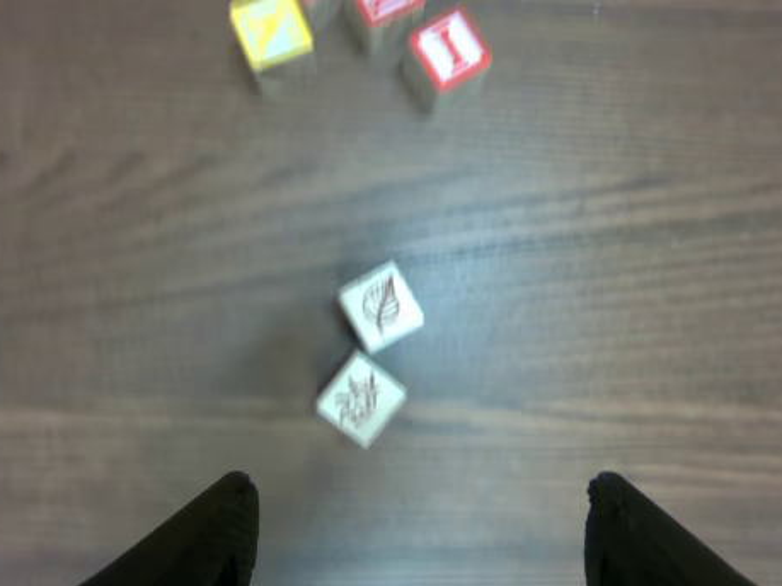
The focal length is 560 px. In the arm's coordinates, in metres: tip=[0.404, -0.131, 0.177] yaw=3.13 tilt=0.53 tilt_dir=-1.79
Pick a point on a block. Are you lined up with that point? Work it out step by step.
Block: at (362, 401)
Where the gripper would land: (371, 403)
Gap right in the picture: about -0.004 m
Gap up in the picture: about 0.001 m
Picture right, in the arm's axes = (cos(yaw), sin(yaw)) = (cos(3.13), sin(3.13)) = (-1.000, 0.012)
Picture up, in the arm's axes = (-sin(yaw), cos(yaw)) = (-0.012, -1.000)
Move = gap right * picture right + gap up * picture up = -0.004 * (-1.000, 0.012) + 0.001 * (-0.012, -1.000) = (0.004, -0.001) m
Target = tip + move = (0.404, -0.131) + (0.004, -0.001) = (0.408, -0.132) m
Length of the move = sqrt(0.004^2 + (-0.001)^2) = 0.004 m
Lined up (within 0.02 m)? 0.004 < 0.02, so yes
